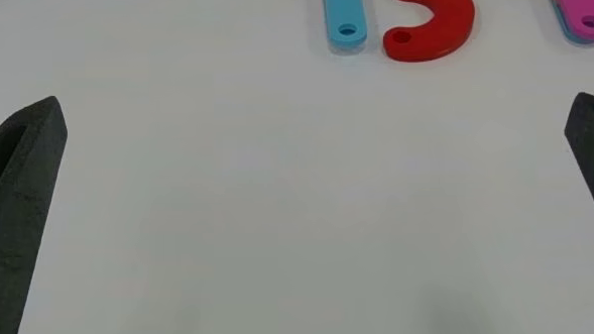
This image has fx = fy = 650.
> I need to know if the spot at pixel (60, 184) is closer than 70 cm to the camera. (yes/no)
yes
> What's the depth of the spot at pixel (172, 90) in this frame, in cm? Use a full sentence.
Along the camera's viewing axis, the spot at pixel (172, 90) is 32.7 cm out.
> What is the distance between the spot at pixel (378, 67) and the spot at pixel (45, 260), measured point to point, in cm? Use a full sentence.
A string stretched from the spot at pixel (378, 67) to the spot at pixel (45, 260) would measure 17.9 cm.
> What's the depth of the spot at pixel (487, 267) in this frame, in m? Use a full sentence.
Relative to the camera, the spot at pixel (487, 267) sits at a depth of 0.247 m.
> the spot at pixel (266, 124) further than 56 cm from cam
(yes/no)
no
